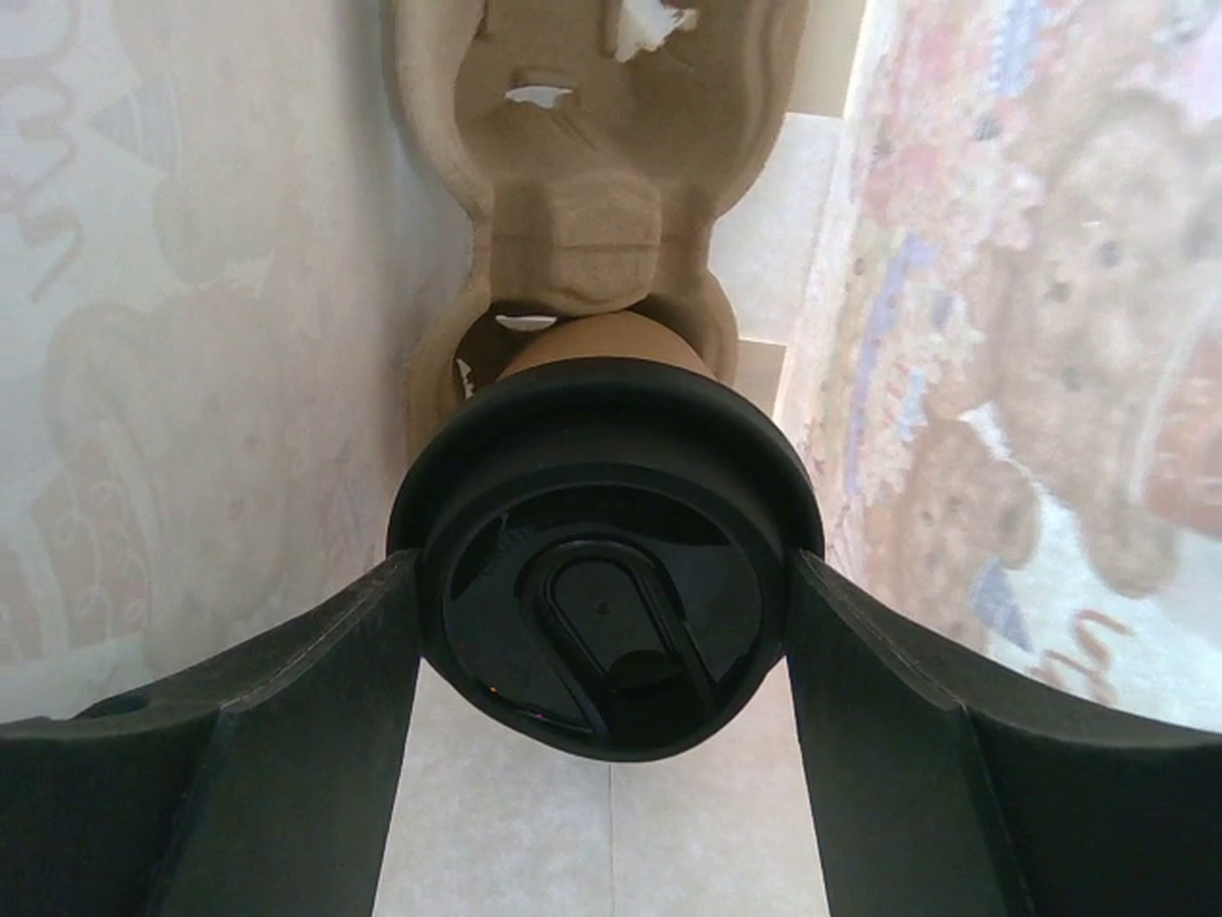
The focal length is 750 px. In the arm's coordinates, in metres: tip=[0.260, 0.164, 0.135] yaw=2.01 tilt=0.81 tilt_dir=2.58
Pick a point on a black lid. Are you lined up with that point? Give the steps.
Black lid: at (604, 514)
Going straight down, the gripper lands at: (604, 563)
Offset right in the picture ≈ -0.006 m
Offset up in the picture ≈ 0.017 m
Picture right, in the arm's axes = (cos(yaw), sin(yaw)) = (cos(2.01), sin(2.01)) = (-0.425, 0.905)
Picture up, in the arm's axes = (-sin(yaw), cos(yaw)) = (-0.905, -0.425)
Move = offset right · picture right + offset up · picture up = -0.006 · (-0.425, 0.905) + 0.017 · (-0.905, -0.425) = (-0.013, -0.013) m
Target = tip + move = (0.260, 0.164) + (-0.013, -0.013) = (0.247, 0.151) m
Length of the move = √((-0.013)² + (-0.013)²) = 0.018 m
Lined up (within 0.02 m)? 0.018 < 0.02, so yes
